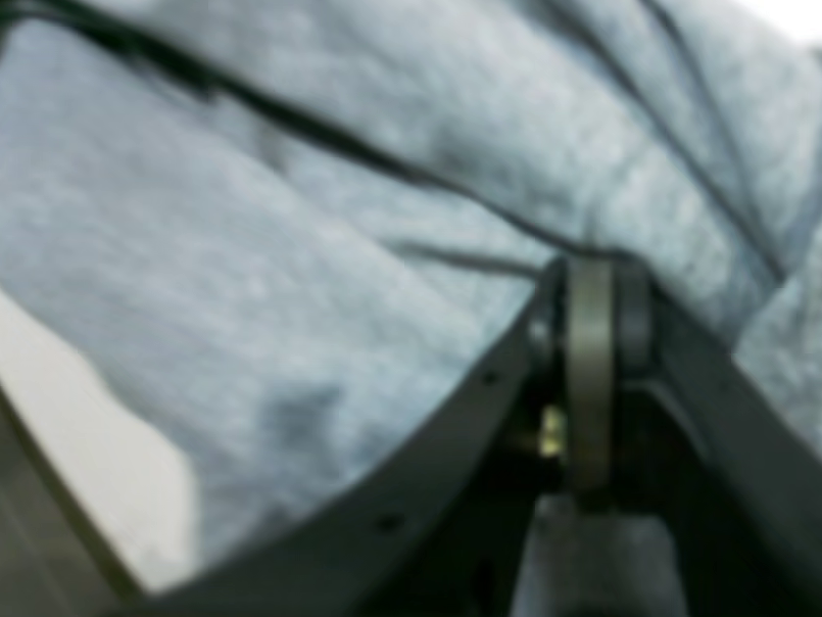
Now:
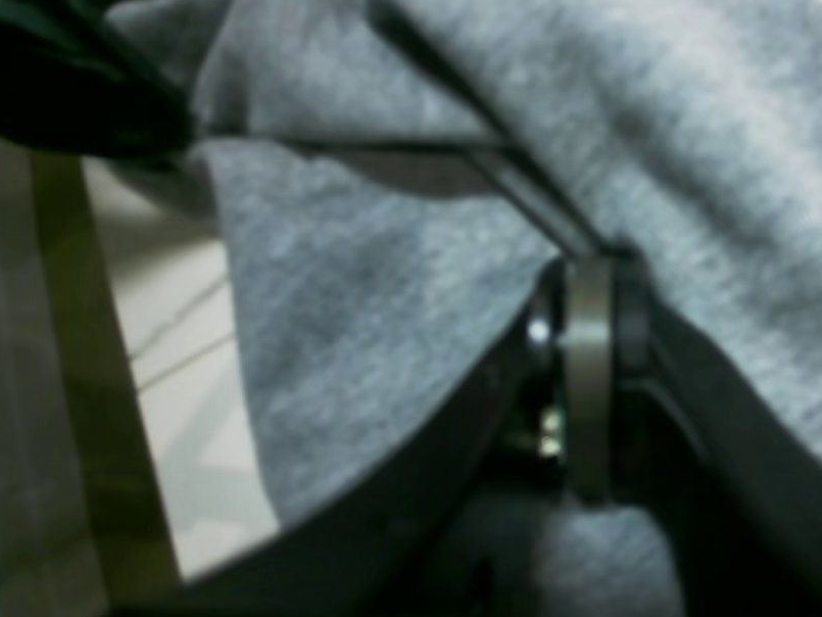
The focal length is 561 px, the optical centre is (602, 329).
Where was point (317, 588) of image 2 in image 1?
on the gripper
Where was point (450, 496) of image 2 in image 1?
on the gripper
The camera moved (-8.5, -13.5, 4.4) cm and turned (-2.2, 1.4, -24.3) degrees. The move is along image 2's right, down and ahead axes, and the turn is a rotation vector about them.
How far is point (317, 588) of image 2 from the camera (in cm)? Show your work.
Same point in image 1: it moves with the camera, so can't triangulate
Depth: about 4.8 cm
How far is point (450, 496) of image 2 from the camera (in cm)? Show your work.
Same point in image 1: it moves with the camera, so can't triangulate
Depth: about 6.1 cm
